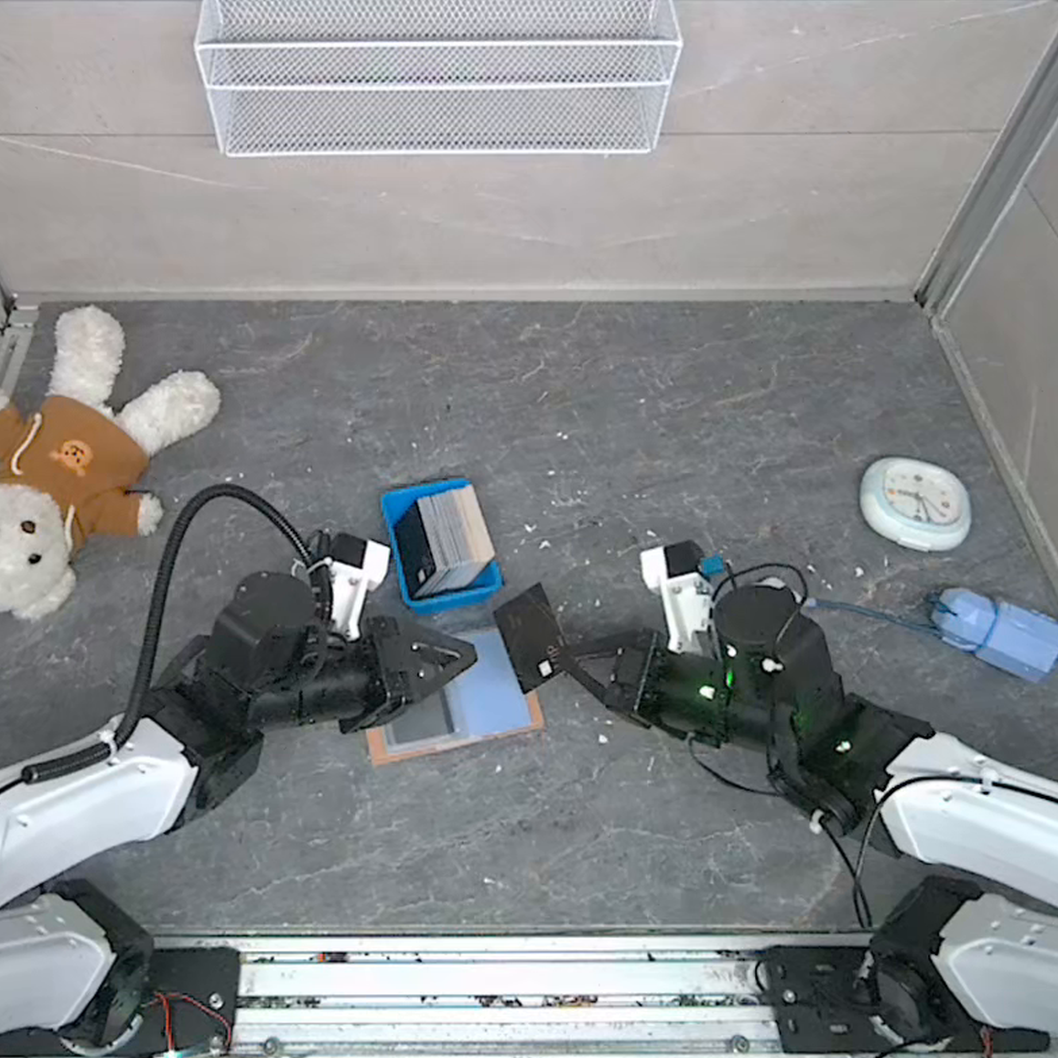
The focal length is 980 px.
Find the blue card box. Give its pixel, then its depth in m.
(439, 530), 0.964 m
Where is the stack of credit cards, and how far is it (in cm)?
(445, 539), 95.4 cm
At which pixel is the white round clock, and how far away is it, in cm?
(912, 504), 101.1 cm
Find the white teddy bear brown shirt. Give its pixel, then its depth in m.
(70, 465), 0.978 m
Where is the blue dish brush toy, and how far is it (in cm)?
(988, 628), 90.2 cm
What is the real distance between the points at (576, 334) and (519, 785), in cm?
54.5
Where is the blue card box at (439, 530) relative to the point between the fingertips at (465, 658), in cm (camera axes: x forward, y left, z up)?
16.1, 1.8, 8.1
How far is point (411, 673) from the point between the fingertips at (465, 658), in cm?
7.4
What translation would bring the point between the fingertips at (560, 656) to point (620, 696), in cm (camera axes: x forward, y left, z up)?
-9.6, -3.1, -0.3
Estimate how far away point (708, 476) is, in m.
1.068
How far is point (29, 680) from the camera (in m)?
0.915
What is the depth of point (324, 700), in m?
0.715
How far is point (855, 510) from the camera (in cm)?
103.3
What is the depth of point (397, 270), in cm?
124.5
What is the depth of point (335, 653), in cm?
73.5
